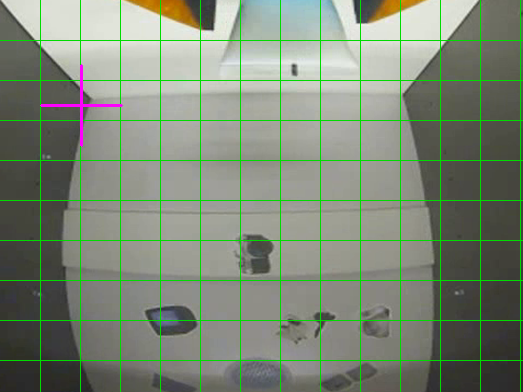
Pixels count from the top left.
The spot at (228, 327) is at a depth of 34.7 cm.
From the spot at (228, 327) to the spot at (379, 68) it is 34.0 cm.
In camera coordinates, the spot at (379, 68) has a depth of 32.7 cm.
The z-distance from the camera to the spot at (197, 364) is 33.9 cm.
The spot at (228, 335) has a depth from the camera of 34.5 cm.
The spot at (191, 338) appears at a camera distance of 34.4 cm.
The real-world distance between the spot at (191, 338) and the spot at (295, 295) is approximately 12.0 cm.
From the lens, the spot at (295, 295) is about 35.2 cm away.
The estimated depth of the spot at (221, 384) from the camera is 33.4 cm.
